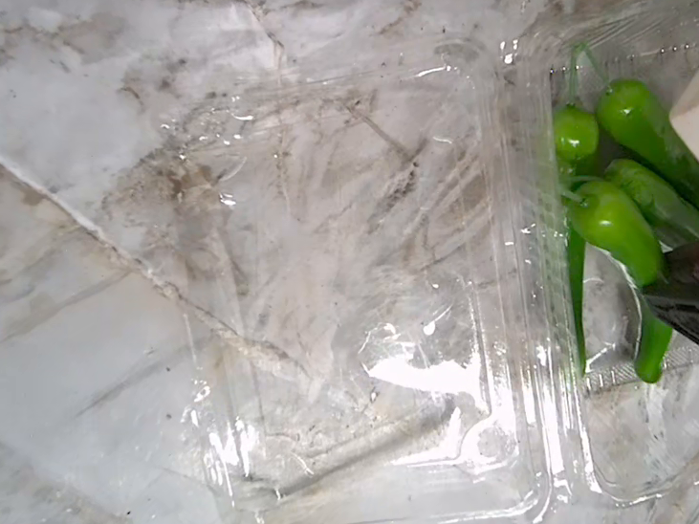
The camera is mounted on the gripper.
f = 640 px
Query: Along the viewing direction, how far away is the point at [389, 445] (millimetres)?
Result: 279 millimetres
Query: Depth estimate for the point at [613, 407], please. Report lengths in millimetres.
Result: 291 millimetres
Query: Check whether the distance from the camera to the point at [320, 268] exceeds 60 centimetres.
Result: nope
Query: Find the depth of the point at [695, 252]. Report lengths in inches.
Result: 8.7 inches
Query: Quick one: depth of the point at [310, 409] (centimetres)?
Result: 27.1 centimetres
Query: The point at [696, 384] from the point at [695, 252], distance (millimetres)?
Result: 100 millimetres
